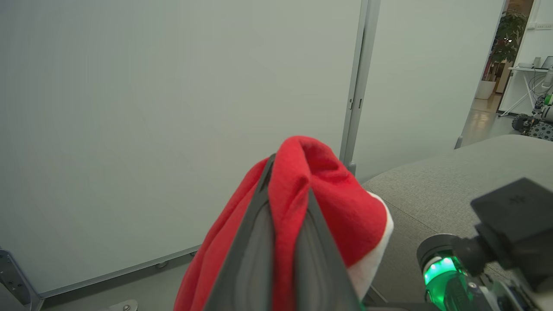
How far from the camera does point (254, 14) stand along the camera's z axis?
48.6cm

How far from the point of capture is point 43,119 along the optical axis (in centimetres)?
37.2

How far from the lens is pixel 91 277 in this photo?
1.700ft

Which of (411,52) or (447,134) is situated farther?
(447,134)

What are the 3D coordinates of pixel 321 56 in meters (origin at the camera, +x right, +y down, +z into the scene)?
(0.131, -0.274, 0.621)

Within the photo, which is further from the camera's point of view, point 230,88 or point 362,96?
point 362,96

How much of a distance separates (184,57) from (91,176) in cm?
33.1

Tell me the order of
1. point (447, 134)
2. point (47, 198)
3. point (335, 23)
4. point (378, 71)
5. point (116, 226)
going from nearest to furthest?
point (47, 198), point (116, 226), point (335, 23), point (378, 71), point (447, 134)

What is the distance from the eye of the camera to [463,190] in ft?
1.51

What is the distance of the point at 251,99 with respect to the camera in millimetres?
563

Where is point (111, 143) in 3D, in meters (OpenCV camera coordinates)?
(-0.357, -0.012, 0.442)

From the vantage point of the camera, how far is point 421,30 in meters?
0.77

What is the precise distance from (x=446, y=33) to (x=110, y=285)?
1.50 m

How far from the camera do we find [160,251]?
58.8 cm

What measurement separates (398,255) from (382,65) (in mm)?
622

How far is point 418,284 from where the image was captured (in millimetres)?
392

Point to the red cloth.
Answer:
(332, 194)

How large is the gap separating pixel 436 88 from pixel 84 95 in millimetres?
1257
